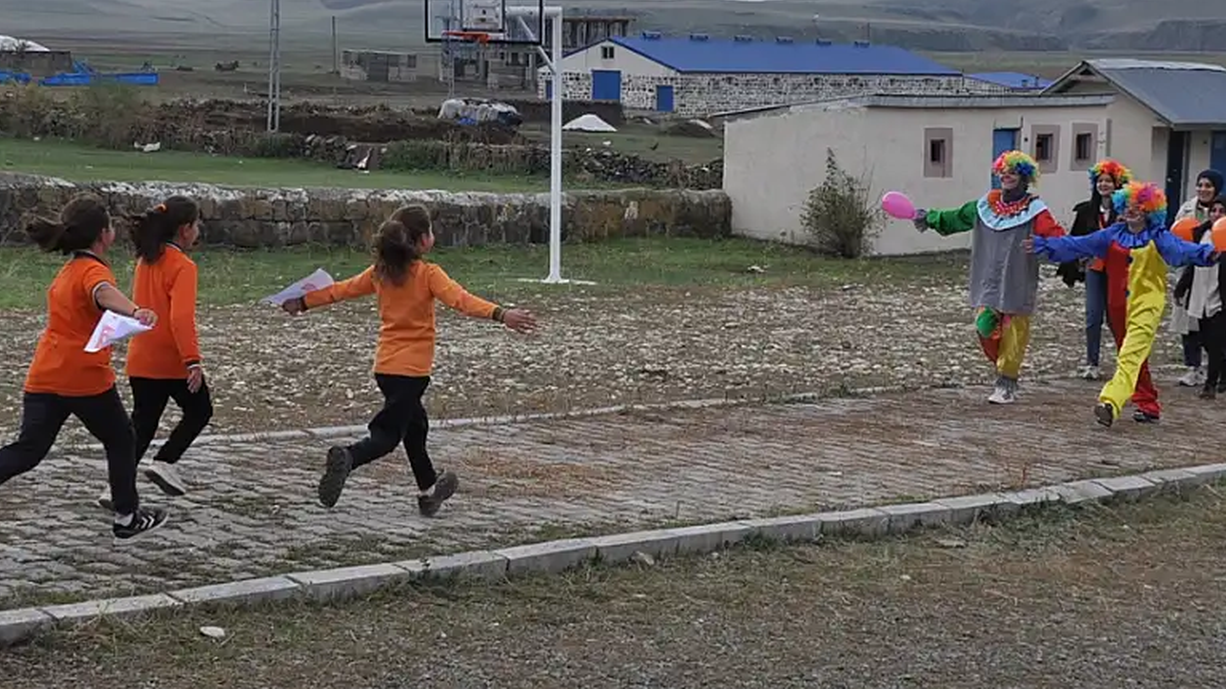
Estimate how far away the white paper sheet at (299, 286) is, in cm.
817.2
